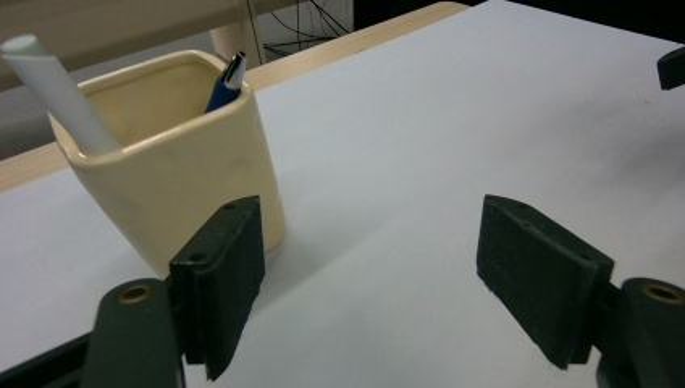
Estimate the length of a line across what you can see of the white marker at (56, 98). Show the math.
True size ≈ 1.4 cm
Edge pixels: (45, 108), (74, 82)
Apparent size = √((74 - 45)² + (108 - 82)²) = 39 px
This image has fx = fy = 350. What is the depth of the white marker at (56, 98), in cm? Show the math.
Depth = focal length × true size / apparent size = 350 × 1.4 / 39 = 12.6 cm
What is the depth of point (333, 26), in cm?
188.4
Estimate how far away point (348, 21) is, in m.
1.859
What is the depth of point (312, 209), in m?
0.261
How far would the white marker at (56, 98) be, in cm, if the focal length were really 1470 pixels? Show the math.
Depth = focal length × true size / apparent size = 1470 × 1.4 / 39 = 52.8 cm
